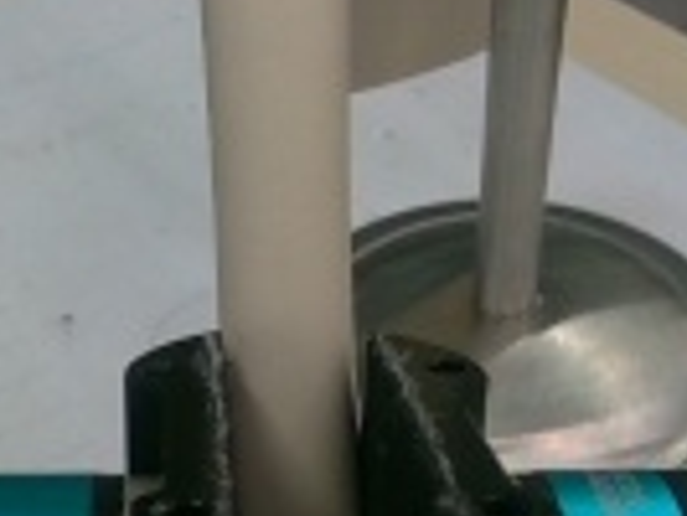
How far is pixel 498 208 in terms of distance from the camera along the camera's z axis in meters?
0.332

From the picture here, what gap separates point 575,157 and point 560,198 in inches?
1.11

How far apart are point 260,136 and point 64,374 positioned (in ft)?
0.942

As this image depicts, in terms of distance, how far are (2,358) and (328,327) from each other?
0.976ft

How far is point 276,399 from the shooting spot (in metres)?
0.100

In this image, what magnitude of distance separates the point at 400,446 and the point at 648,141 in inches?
15.04

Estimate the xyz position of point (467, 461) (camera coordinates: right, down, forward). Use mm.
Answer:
(9, 15, 83)

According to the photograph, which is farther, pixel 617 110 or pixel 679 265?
pixel 617 110

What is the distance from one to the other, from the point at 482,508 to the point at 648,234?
33.8 cm

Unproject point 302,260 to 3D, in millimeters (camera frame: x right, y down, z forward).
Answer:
(-4, 0, 98)

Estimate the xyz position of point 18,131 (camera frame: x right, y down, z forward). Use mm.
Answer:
(-143, -56, 487)

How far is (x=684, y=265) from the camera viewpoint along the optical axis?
38.7cm

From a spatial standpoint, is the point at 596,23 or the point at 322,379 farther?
the point at 596,23

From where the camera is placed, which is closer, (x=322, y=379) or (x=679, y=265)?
(x=322, y=379)

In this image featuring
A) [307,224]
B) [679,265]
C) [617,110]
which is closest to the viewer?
[307,224]

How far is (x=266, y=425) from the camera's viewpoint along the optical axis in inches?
3.98

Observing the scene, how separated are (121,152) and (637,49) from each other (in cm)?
22.2

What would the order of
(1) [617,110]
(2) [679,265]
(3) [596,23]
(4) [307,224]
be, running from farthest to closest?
1. (3) [596,23]
2. (1) [617,110]
3. (2) [679,265]
4. (4) [307,224]

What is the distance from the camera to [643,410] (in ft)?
1.091

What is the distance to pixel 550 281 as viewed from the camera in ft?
1.226

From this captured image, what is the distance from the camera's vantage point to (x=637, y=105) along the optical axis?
0.473 meters

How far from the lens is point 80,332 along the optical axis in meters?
0.382

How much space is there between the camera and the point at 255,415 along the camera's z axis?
10.1 cm
